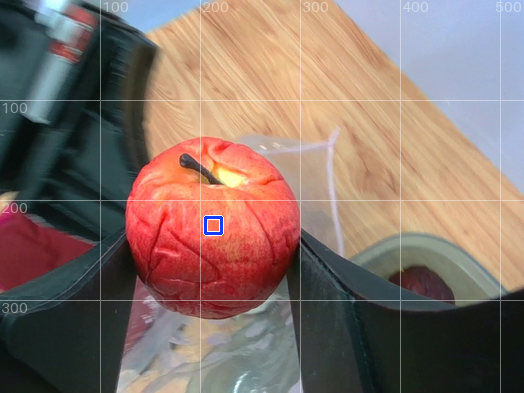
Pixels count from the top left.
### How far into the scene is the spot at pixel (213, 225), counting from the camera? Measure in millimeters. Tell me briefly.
Estimated at 109mm.

